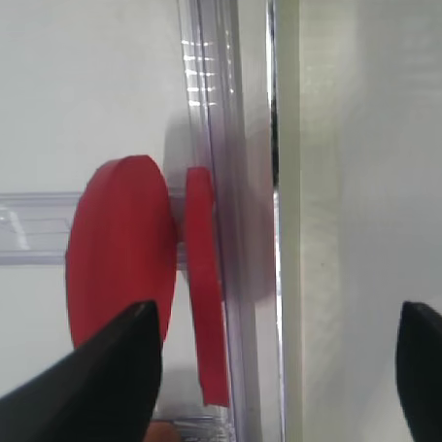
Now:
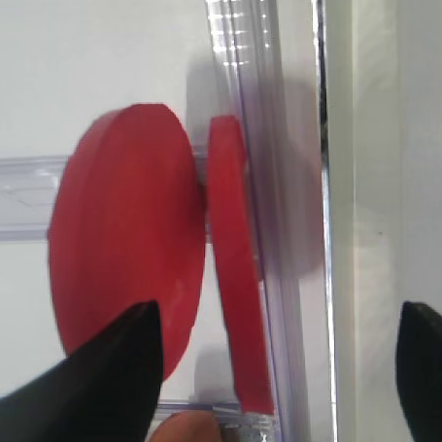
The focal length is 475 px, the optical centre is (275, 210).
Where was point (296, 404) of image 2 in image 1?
[250, 417]
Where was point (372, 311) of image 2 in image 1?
[316, 331]
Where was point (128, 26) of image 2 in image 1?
[121, 92]
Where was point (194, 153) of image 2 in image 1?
[169, 195]
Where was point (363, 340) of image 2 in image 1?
[309, 357]
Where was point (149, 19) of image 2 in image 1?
[138, 87]
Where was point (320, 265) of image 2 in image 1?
[272, 292]
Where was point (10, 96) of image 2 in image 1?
[13, 142]
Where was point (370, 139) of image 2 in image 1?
[314, 188]
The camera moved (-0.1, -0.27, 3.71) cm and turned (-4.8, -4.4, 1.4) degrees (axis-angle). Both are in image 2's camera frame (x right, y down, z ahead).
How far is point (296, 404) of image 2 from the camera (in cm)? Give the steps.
In image 1: (250, 417)
Lens distortion: small
With the camera's turn undone = (250, 417) rotated by (4.8, 4.4, -1.4) degrees = (291, 371)
Shift in y = 371 - 404 = -33 px
Pixels from centre = 371 - 210 = 161 px
Depth = (focal length * move down - pixels from centre * move ahead) / shift = (475 * (-0.27) - 161 * 3.71) / (-33) = (-128.25 - 597.31) / (-33) = -725.56 / (-33) = 22.0 cm
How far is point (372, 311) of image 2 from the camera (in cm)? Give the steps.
In image 1: (316, 331)
Lens distortion: small
With the camera's turn undone = (316, 331) rotated by (4.8, 4.4, -1.4) degrees = (354, 289)
Shift in y = 289 - 311 = -22 px
Pixels from centre = 289 - 210 = 79 px
Depth = (focal length * move down - pixels from centre * move ahead) / shift = (475 * (-0.27) - 79 * 3.71) / (-22) = (-128.25 - 293.09) / (-22) = -421.34 / (-22) = 19.2 cm
